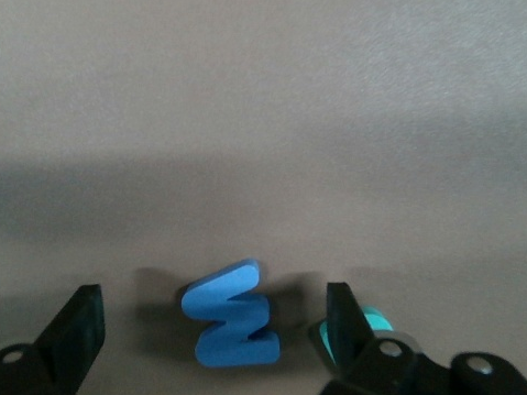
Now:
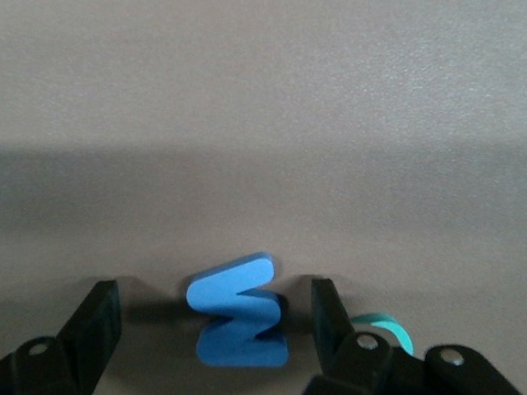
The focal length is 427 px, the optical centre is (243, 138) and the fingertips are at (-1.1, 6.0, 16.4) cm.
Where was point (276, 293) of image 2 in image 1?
[267, 294]
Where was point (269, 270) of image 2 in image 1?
[255, 275]
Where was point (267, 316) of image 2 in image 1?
[257, 318]
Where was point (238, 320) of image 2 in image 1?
[230, 324]
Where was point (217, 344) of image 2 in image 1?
[213, 347]
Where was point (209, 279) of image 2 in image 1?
[201, 287]
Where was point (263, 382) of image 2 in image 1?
[261, 378]
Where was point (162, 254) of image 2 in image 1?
[156, 255]
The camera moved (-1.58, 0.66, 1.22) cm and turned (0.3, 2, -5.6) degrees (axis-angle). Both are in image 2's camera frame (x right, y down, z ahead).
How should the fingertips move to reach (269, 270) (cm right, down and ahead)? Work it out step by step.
In image 1: (255, 275)
Lens distortion: small
Without the rotation = (255, 275) rotated by (-0.3, -2, 5.6) degrees = (227, 277)
Shift in x = 227 - 269 = -42 px
Pixels from centre = 227 - 243 = -16 px
Depth = (focal length · move right - pixels from centre · move ahead) / shift = (427 · (-1.58) - (-16) · 1.22) / (-42) = (-674.66 - (-19.52)) / (-42) = -655.14 / (-42) = 15.6 cm
Right of the camera = (x - centre x) · depth / focal length = (269 - 243) · 15.6 / 427 = 0.9 cm
Down from the camera = (y - centre y) · depth / focal length = (270 - 138) · 15.6 / 427 = 4.8 cm
From the fingertips = (right, down, depth) - fingertips = (0.9, 4.8, 15.6) - (-1.1, 6.0, 16.4) = (2.0, -1.2, -0.8) cm
Between the fingers? maybe
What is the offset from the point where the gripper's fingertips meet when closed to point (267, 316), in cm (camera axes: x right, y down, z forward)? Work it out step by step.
In image 1: (257, 318)
Lens distortion: small
Without the rotation = (257, 318) rotated by (-0.3, -2, 5.6) degrees = (224, 320)
Shift in x = 224 - 267 = -43 px
Pixels from centre = 224 - 243 = -19 px
Depth = (focal length · move right - pixels from centre · move ahead) / shift = (427 · (-1.58) - (-19) · 1.22) / (-43) = (-674.66 - (-23.18)) / (-43) = -651.48 / (-43) = 15.2 cm
Right of the camera = (x - centre x) · depth / focal length = (267 - 243) · 15.2 / 427 = 0.9 cm
Down from the camera = (y - centre y) · depth / focal length = (316 - 138) · 15.2 / 427 = 6.3 cm
From the fingertips = (right, down, depth) - fingertips = (0.9, 6.3, 15.2) - (-1.1, 6.0, 16.4) = (2.0, 0.3, -1.2) cm
Between the fingers? yes
